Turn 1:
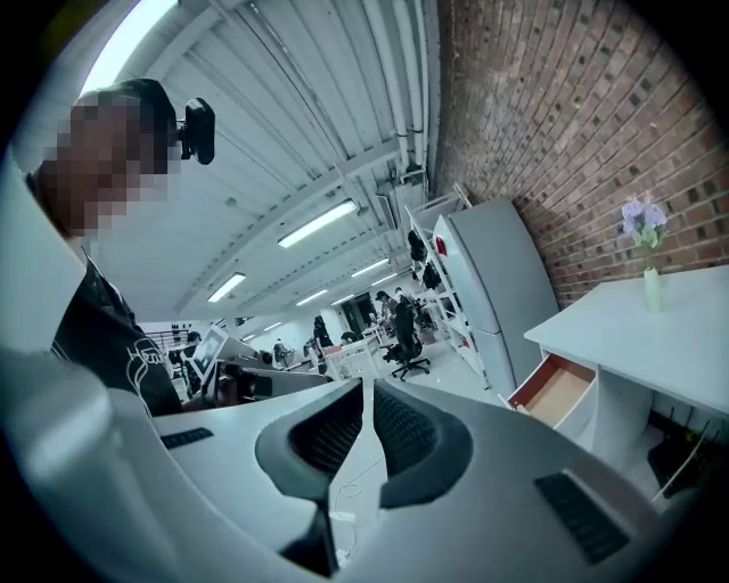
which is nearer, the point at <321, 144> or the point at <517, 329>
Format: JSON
{"value": "point at <517, 329>"}
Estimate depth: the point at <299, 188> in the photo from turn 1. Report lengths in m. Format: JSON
{"value_m": 2.04}
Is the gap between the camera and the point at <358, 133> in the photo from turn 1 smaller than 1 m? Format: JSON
{"value": false}
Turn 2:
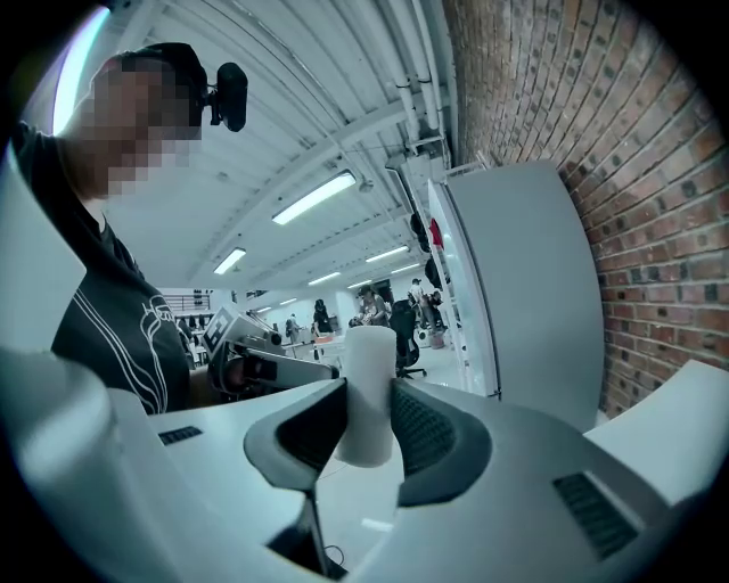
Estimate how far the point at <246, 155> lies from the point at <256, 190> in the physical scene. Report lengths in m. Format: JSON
{"value_m": 0.60}
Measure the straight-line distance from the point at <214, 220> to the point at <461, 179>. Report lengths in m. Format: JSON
{"value_m": 3.33}
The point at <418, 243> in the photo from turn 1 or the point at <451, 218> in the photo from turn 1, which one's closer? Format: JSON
{"value": "point at <451, 218> in the photo from turn 1"}
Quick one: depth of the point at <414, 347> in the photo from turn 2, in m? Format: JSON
{"value_m": 2.25}
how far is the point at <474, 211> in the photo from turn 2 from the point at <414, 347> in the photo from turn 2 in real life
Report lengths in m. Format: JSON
{"value_m": 2.03}
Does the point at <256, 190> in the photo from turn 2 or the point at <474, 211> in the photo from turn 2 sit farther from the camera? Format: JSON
{"value": "point at <256, 190> in the photo from turn 2"}
